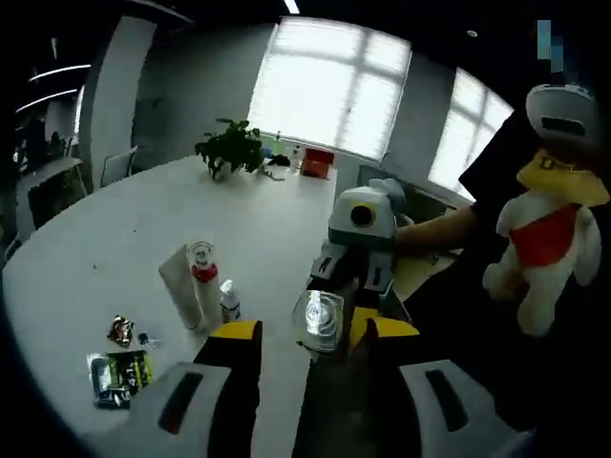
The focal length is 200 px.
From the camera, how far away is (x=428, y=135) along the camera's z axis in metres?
2.04

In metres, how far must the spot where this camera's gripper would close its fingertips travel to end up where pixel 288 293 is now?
0.36

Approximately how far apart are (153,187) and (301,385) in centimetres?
101.9

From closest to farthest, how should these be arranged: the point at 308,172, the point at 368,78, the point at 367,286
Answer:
the point at 367,286
the point at 308,172
the point at 368,78

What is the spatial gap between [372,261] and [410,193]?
2.24m

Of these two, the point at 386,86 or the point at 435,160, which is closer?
the point at 386,86

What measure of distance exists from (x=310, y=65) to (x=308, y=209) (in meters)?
2.14

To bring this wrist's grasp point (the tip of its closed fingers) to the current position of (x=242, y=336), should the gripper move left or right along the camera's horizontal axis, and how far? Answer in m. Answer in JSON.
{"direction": "left", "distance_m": 0.031}

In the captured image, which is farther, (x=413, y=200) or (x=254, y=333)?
(x=413, y=200)

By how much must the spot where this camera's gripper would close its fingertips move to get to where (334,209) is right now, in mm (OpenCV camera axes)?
(30, -72, 102)

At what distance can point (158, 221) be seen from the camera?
1.819 feet

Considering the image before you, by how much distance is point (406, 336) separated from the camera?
0.253ft

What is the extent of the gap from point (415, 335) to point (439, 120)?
111.54 inches

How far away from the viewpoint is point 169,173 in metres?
0.96

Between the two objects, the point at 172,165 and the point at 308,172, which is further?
the point at 308,172

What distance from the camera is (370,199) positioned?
20.5 centimetres

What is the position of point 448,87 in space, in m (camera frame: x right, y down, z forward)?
(1.805, -1.845, 1.674)

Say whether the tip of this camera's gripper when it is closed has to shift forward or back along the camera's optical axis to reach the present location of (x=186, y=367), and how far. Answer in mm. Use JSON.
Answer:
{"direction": "back", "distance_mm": 71}

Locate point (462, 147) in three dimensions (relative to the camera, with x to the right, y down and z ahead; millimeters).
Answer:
(2074, -1102, 2004)

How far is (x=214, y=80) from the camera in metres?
1.99

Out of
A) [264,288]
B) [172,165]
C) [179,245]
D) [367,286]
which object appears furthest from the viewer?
[172,165]

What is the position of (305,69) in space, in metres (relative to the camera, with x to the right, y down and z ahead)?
(-0.052, -1.956, 1.917)

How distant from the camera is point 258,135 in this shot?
1.11m

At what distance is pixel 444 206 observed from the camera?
210.9 cm

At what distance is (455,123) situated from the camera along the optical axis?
188.2 centimetres

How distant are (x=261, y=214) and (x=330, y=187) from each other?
68.2 cm

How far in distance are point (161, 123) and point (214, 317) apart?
11.232 feet
